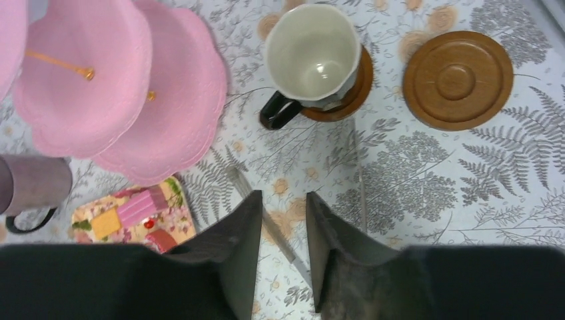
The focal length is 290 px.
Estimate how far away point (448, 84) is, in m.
0.322
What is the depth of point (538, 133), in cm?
30.5
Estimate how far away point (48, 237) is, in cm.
49.3
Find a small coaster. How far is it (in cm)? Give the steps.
Pixel: (458, 80)
Opposite edges: (458, 31), (458, 130)
Span in the image = 130 - 31 = 99 px
True span ≈ 10.8 cm
Distance = focal length · true span / span in the image = 290 · 10.8 / 99 = 31.6 cm
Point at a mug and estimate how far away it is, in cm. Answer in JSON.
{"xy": [312, 43], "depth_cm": 29.9}
